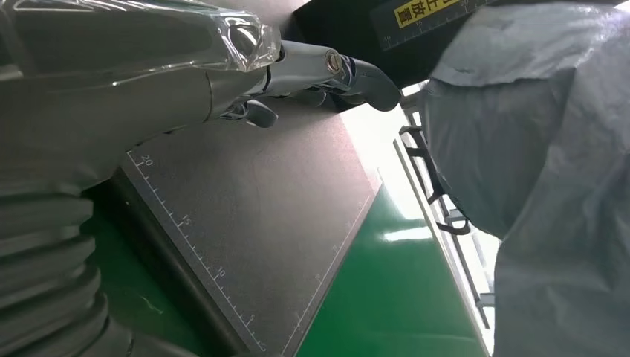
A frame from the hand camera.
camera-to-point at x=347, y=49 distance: 0.355 m.
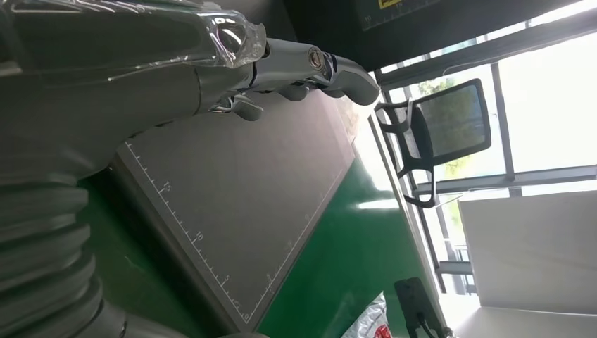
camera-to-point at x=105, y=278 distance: 0.170 m.
